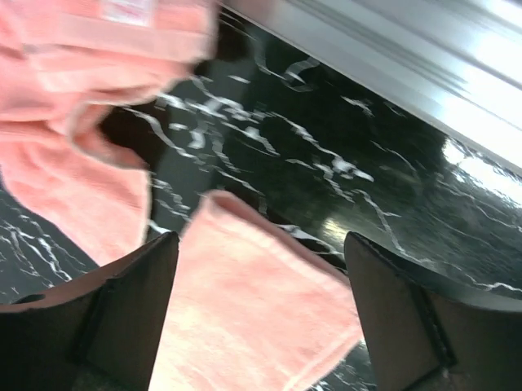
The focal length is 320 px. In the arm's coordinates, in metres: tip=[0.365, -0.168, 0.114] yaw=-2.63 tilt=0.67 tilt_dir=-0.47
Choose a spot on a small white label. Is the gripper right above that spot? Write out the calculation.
Small white label: pixel (134, 12)
Going straight down, the gripper lands at: (315, 185)
Gap right in the picture ≈ -0.102 m
Gap up in the picture ≈ 0.113 m
Picture right, in the arm's axes = (cos(yaw), sin(yaw)) = (cos(-2.63), sin(-2.63)) = (-0.872, -0.490)
Picture up, in the arm's axes = (-sin(yaw), cos(yaw)) = (0.490, -0.872)
Move = gap right × picture right + gap up × picture up = -0.102 × (-0.872, -0.490) + 0.113 × (0.490, -0.872) = (0.144, -0.049) m
Goal = tip + move = (0.365, -0.168) + (0.144, -0.049) = (0.509, -0.217) m
Length of the move = √(0.144² + (-0.049)²) = 0.152 m
Lined up (within 0.02 m)? 0.152 ≥ 0.02, so no
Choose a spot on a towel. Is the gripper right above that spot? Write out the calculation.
Towel: pixel (262, 314)
Going straight down, the gripper lands at: (315, 185)
Gap right in the picture ≈ -0.044 m
Gap up in the picture ≈ -0.125 m
Picture right, in the arm's axes = (cos(yaw), sin(yaw)) = (cos(-2.63), sin(-2.63)) = (-0.872, -0.490)
Picture up, in the arm's axes = (-sin(yaw), cos(yaw)) = (0.490, -0.872)
Move = gap right × picture right + gap up × picture up = -0.044 × (-0.872, -0.490) + (-0.125) × (0.490, -0.872) = (-0.023, 0.131) m
Goal = tip + move = (0.365, -0.168) + (-0.023, 0.131) = (0.342, -0.037) m
Length of the move = √((-0.023)² + 0.131²) = 0.133 m
Lined up (within 0.02 m)? 0.133 ≥ 0.02, so no
